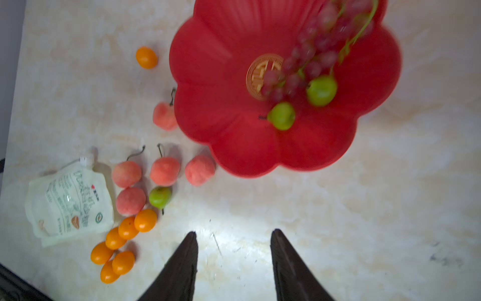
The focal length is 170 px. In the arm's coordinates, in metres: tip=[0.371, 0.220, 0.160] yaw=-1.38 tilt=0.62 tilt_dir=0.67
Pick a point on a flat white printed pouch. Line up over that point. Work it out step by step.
Flat white printed pouch: at (70, 206)
Spot straight below the gripper: (265, 190)
Error right in the image ≈ -0.389 m
Error up in the image ≈ -0.049 m
Image right, in the arm's axes = (cos(yaw), sin(yaw)) = (cos(-1.38), sin(-1.38)) = (0.190, -0.982)
Image up, in the arm's axes = (-sin(yaw), cos(yaw)) = (0.982, 0.190)
Move = error right × image right + error up × image up = -0.389 × (0.190, -0.982) + (-0.049) × (0.982, 0.190) = (-0.122, 0.373) m
Goal = tip + move = (0.371, 0.220) + (-0.122, 0.373) = (0.249, 0.593) m
Distance to move = √((-0.122)² + 0.373²) = 0.392 m
Lined up before moving (within 0.02 m)? 0.392 ≥ 0.02, so no
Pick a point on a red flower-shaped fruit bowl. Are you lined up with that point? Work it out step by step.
Red flower-shaped fruit bowl: at (221, 52)
Spot straight below the gripper: (265, 190)
Error right in the image ≈ -0.060 m
Error up in the image ≈ 0.189 m
Image right, in the arm's axes = (cos(yaw), sin(yaw)) = (cos(-1.38), sin(-1.38)) = (0.190, -0.982)
Image up, in the arm's axes = (-sin(yaw), cos(yaw)) = (0.982, 0.190)
Move = error right × image right + error up × image up = -0.060 × (0.190, -0.982) + 0.189 × (0.982, 0.190) = (0.174, 0.095) m
Goal = tip + move = (0.371, 0.220) + (0.174, 0.095) = (0.545, 0.315) m
Distance to move = √(0.174² + 0.095²) = 0.198 m
Lined up (within 0.02 m)? 0.198 ≥ 0.02, so no
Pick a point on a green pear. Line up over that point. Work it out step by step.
Green pear: at (159, 196)
Spot straight below the gripper: (265, 190)
Error right in the image ≈ -0.156 m
Error up in the image ≈ -0.013 m
Image right, in the arm's axes = (cos(yaw), sin(yaw)) = (cos(-1.38), sin(-1.38)) = (0.190, -0.982)
Image up, in the arm's axes = (-sin(yaw), cos(yaw)) = (0.982, 0.190)
Move = error right × image right + error up × image up = -0.156 × (0.190, -0.982) + (-0.013) × (0.982, 0.190) = (-0.042, 0.151) m
Goal = tip + move = (0.371, 0.220) + (-0.042, 0.151) = (0.329, 0.371) m
Distance to move = √((-0.042)² + 0.151²) = 0.157 m
Lined up before moving (within 0.02 m)? 0.157 ≥ 0.02, so no
